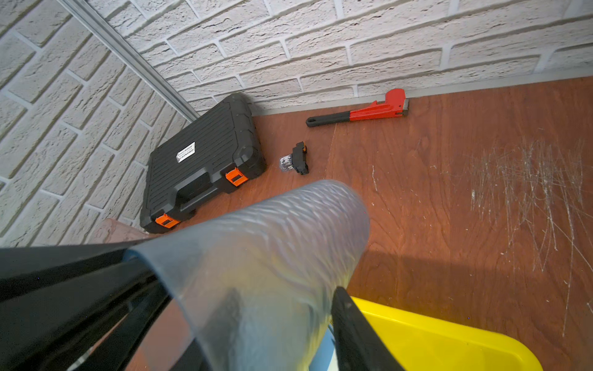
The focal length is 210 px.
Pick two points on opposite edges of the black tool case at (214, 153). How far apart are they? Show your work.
Actual size ≈ 36.2 cm
Edges: (144, 196), (255, 129)
Size in the image = sqrt((255 - 144)^2 + (196 - 129)^2) = 130 px
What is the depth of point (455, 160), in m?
0.351
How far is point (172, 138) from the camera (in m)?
0.667
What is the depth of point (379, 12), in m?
0.370
